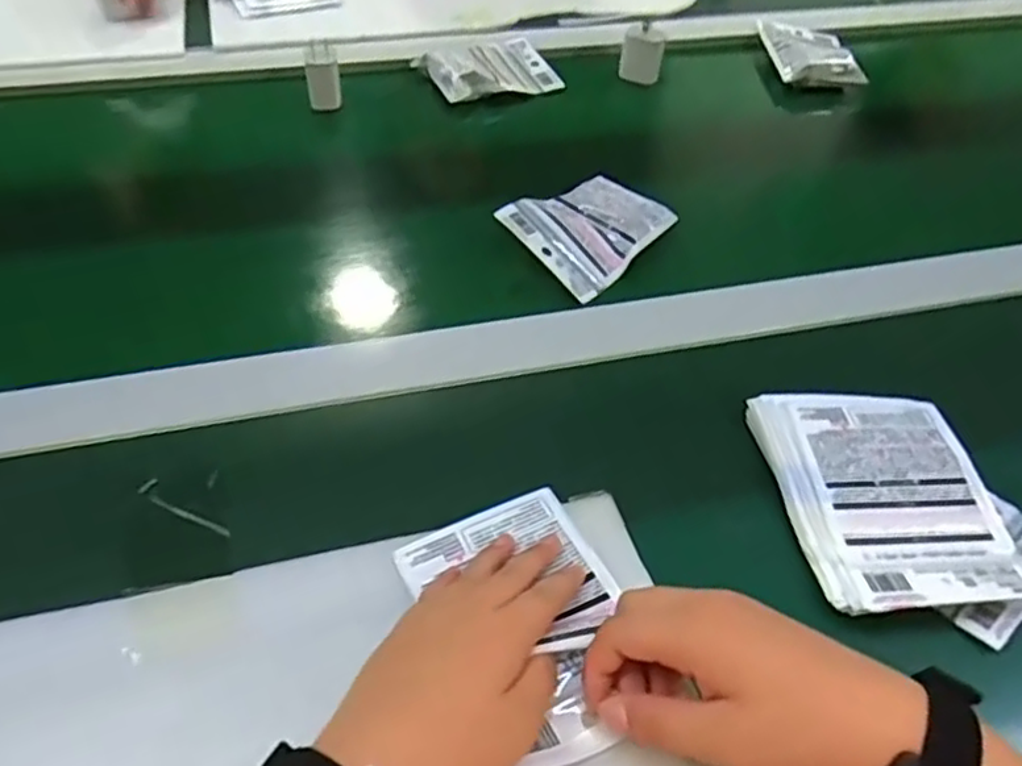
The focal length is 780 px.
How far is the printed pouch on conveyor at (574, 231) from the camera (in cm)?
62.8
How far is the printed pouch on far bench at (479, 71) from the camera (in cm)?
80.9
